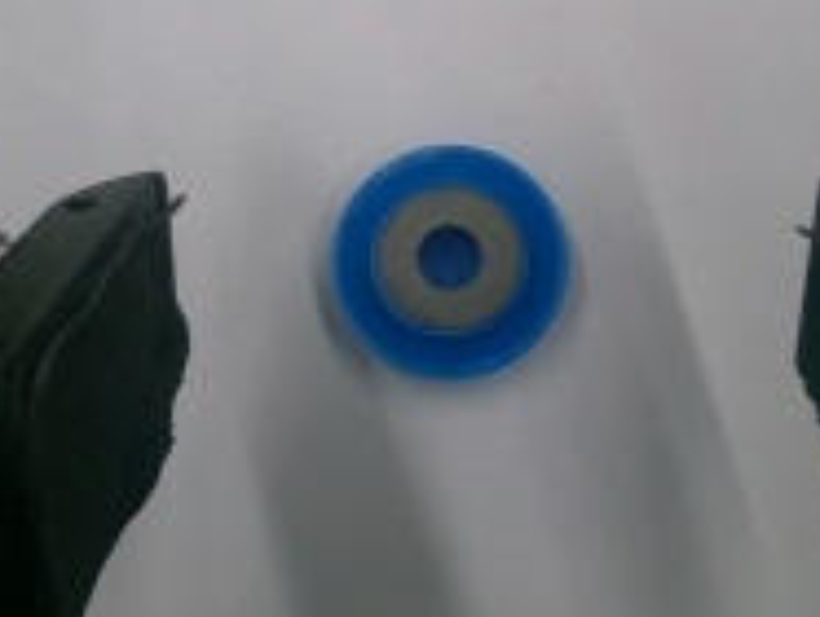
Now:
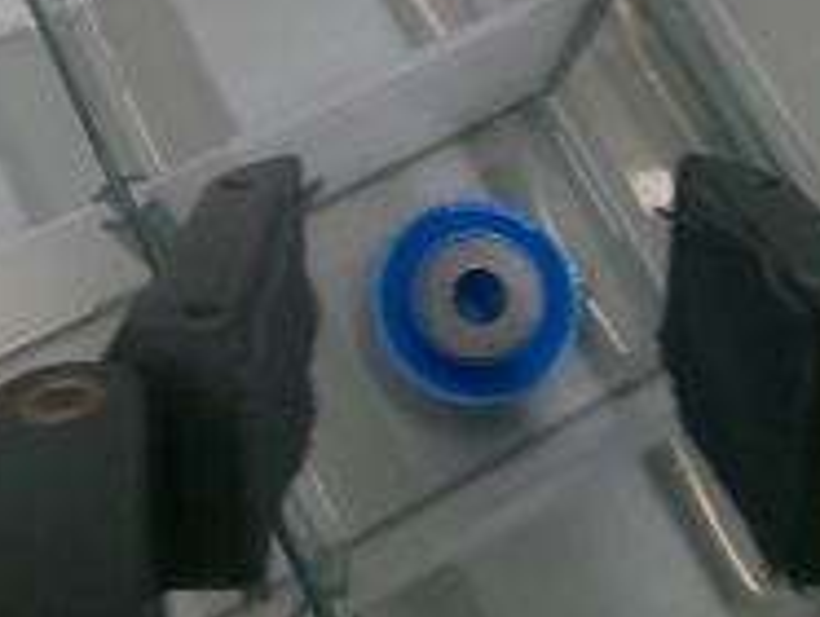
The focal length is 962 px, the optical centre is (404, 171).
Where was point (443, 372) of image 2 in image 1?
moved
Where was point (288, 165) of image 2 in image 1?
on the gripper
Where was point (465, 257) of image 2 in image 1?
moved
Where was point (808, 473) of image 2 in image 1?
on the gripper
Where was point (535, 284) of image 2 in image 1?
moved
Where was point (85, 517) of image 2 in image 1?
on the gripper
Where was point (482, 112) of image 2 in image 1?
out of view
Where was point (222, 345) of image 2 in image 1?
on the gripper
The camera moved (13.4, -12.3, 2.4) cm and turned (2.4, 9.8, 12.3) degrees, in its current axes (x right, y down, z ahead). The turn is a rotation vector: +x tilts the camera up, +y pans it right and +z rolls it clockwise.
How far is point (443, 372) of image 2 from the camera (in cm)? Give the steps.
In image 1: it moved, so can't triangulate
Estimated depth ≈ 13.6 cm
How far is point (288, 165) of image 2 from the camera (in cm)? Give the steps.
In image 1: it moves with the camera, so can't triangulate
Estimated depth ≈ 9.6 cm
